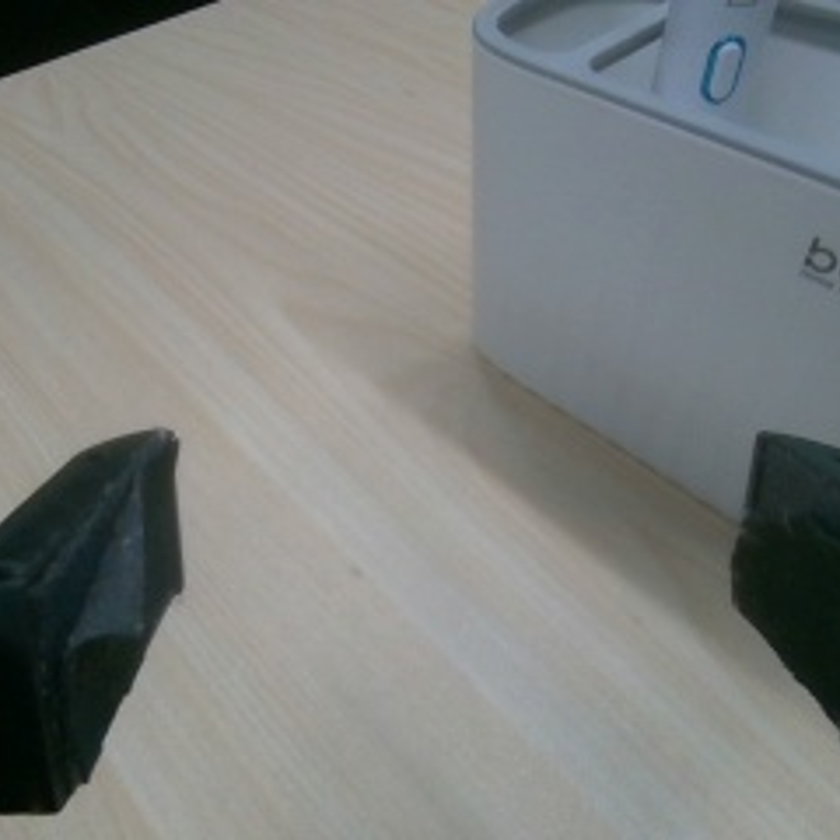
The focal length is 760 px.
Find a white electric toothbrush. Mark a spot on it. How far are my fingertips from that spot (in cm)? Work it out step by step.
Where the fingertips would meet: pixel (447, 464), depth ≈ 11.2 cm
White electric toothbrush: pixel (705, 85), depth ≈ 18.6 cm
Forward = object depth - fingertip depth = 18.6 - 11.2 = 7.4 cm
Right of the fingertips ≈ 6.9 cm
Down from the fingertips ≈ -8.8 cm
Distance = √(forward² + right² + down²) = √(7.4² + 6.9² + (-8.8)²) = 13.4 cm
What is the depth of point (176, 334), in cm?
29.0
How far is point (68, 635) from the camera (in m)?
0.068
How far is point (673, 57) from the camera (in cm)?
18.7
